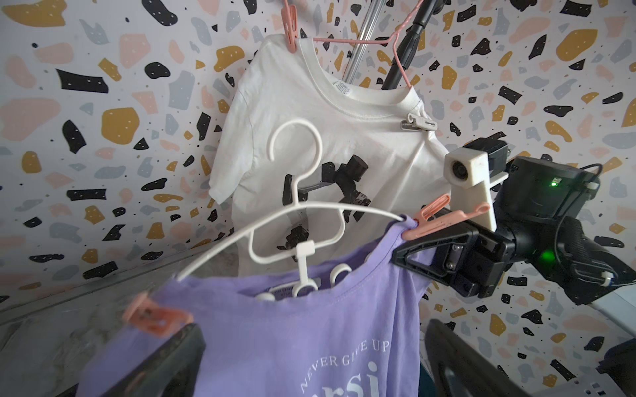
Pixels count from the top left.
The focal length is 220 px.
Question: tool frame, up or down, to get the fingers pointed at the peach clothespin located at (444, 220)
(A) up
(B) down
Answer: B

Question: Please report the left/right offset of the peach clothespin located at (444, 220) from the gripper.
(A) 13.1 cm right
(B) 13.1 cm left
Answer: A

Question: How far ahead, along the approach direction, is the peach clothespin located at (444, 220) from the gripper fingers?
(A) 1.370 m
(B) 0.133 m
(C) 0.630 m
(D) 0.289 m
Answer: B

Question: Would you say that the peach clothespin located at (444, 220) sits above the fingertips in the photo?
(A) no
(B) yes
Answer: B

